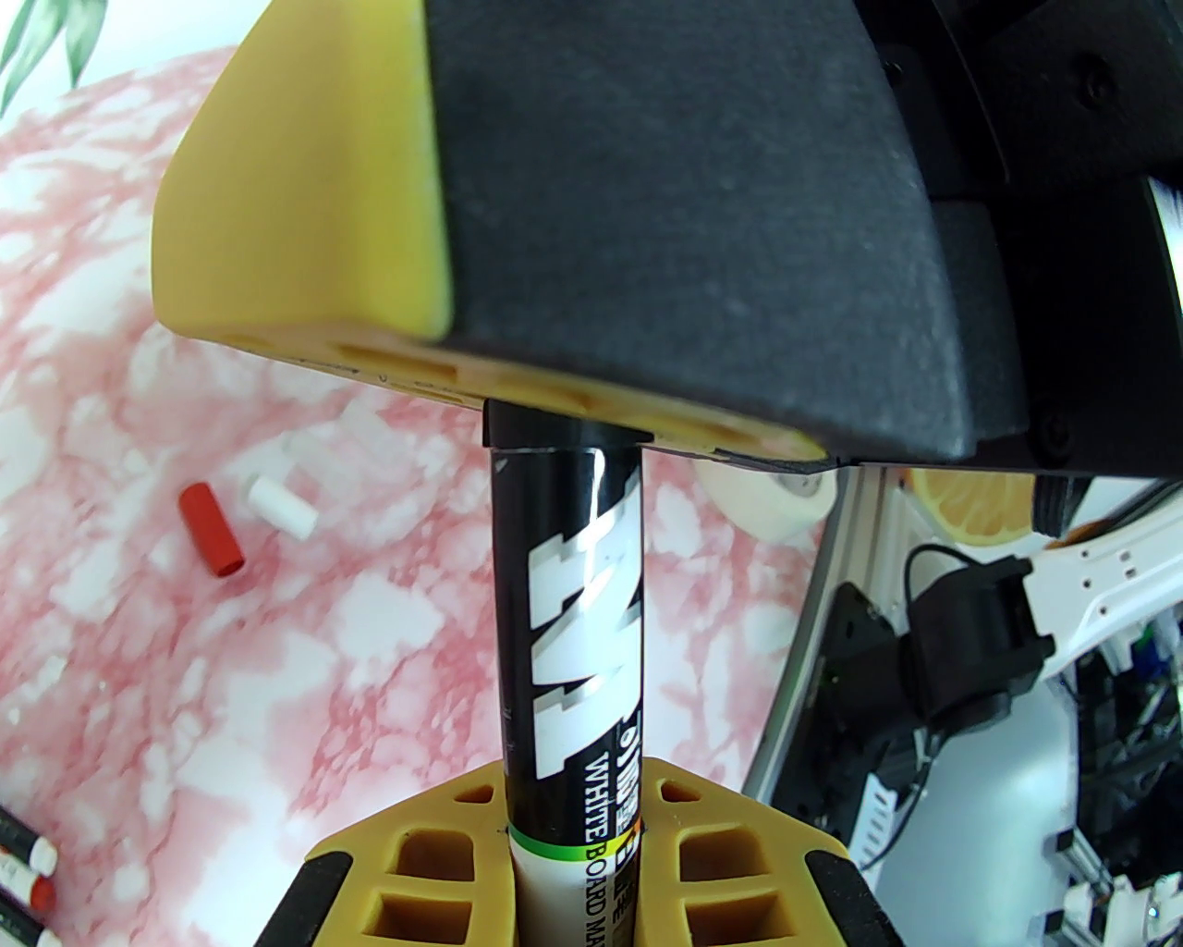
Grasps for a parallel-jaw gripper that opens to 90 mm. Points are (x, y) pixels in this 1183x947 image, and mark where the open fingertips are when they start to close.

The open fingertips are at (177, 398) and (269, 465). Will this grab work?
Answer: No

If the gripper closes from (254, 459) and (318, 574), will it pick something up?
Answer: Yes

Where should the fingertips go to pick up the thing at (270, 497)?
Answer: [[261, 547], [299, 485]]

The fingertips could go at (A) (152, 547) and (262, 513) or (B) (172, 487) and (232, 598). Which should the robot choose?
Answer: B

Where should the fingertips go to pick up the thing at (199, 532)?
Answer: [[178, 545], [238, 523]]

